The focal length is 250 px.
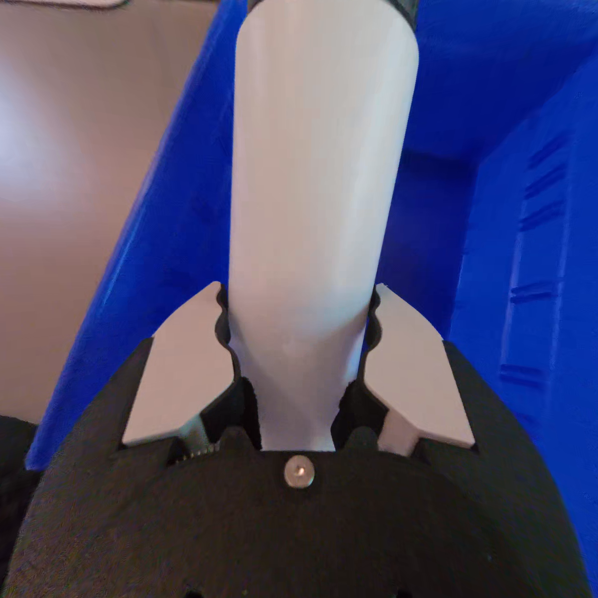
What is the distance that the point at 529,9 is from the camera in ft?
0.439

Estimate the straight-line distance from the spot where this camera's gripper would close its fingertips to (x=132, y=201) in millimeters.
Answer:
190

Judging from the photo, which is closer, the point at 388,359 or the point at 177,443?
the point at 177,443

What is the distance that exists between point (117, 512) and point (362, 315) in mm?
91

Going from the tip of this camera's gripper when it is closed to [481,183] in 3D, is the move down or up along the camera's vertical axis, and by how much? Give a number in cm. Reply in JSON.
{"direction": "up", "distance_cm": 8.8}

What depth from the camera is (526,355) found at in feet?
0.437

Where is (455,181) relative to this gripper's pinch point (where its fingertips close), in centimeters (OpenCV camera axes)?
(14.0, -9.6, 7.7)

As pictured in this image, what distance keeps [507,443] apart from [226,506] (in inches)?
2.52

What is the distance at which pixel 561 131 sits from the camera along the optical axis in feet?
0.490

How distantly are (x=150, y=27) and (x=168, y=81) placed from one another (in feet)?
0.241

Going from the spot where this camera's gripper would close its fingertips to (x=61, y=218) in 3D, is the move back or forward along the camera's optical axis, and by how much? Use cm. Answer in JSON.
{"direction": "forward", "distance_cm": 8.3}

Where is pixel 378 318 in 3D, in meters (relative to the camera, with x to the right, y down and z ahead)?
(0.031, 0.008, 0.099)

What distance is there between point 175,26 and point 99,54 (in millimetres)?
84

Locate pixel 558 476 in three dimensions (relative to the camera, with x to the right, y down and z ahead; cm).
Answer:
(11.0, 7.5, 10.7)

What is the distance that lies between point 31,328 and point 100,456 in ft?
0.780

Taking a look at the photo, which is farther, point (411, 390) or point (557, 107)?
point (557, 107)

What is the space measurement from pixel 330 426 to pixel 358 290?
0.230 ft

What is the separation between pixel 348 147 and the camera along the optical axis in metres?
0.077

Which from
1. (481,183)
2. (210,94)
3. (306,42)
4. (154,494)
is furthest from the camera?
(481,183)

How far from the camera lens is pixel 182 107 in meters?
0.124

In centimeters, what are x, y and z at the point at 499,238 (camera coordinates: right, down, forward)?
(14.0, -4.3, 17.6)

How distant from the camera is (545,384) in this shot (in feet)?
0.396

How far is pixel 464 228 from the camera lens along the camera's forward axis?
0.702 feet

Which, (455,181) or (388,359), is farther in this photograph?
(455,181)

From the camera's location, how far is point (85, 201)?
0.230 meters

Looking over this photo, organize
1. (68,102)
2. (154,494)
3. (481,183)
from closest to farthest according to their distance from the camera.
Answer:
1. (154,494)
2. (481,183)
3. (68,102)

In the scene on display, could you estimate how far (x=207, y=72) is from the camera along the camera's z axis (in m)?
0.132
